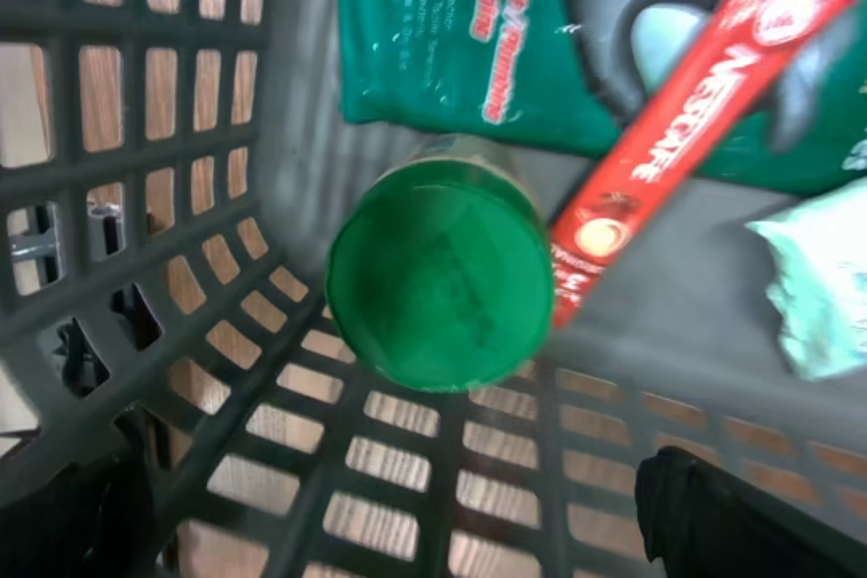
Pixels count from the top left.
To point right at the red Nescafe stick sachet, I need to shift eleven centimetres right and seven centimetres up.
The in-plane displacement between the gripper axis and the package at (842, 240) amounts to fifteen centimetres right and one centimetre up.
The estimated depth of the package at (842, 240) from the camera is seventeen centimetres.
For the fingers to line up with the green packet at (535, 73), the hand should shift five centimetres right.
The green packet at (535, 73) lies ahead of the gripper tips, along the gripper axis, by twelve centimetres.
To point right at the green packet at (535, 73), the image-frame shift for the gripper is up.
